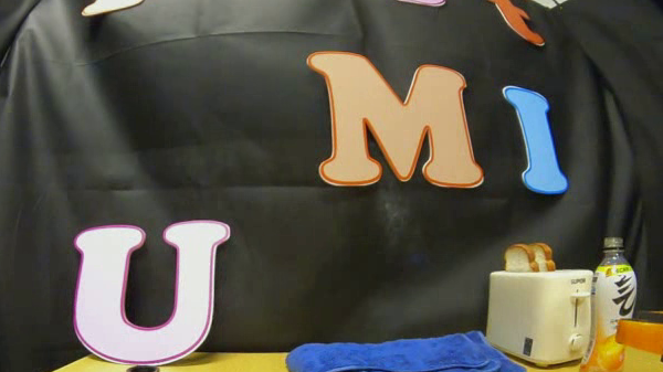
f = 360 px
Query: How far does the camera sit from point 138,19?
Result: 27.1 inches
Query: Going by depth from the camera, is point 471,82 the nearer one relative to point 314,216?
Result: No
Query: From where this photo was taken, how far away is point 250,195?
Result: 24.2 inches
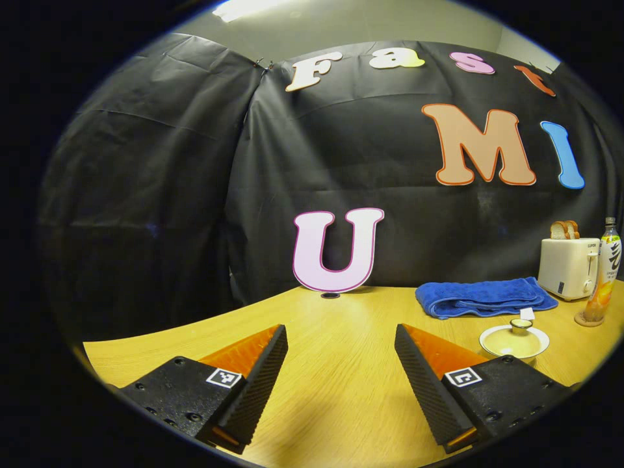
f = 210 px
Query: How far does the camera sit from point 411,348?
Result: 3.9 inches
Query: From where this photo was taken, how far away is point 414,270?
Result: 21.7 inches
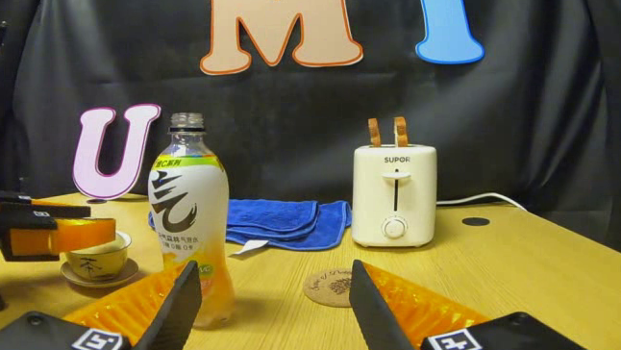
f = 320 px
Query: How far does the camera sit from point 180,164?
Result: 8.4 inches
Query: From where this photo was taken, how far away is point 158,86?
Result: 27.6 inches
